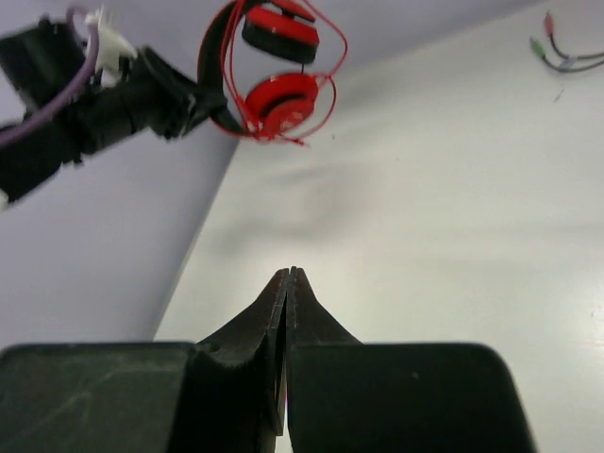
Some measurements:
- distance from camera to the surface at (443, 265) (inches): 16.8
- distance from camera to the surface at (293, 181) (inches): 27.1
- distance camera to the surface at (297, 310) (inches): 3.9
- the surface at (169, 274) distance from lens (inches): 32.4
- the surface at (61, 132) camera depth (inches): 13.7
